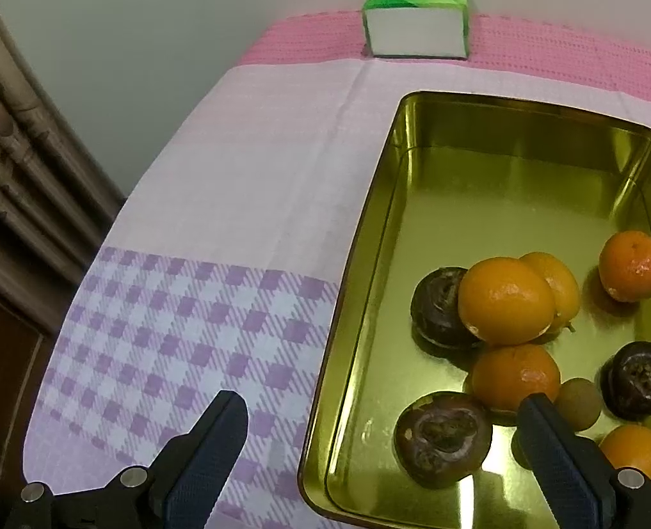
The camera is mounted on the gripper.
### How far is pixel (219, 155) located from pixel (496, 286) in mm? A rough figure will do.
246 mm.

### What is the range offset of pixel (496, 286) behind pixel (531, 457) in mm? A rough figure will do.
51 mm.

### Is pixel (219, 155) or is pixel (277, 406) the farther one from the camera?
Pixel (219, 155).

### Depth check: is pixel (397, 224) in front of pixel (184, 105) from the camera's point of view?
Yes.

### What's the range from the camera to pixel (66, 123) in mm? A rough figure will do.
779 mm.

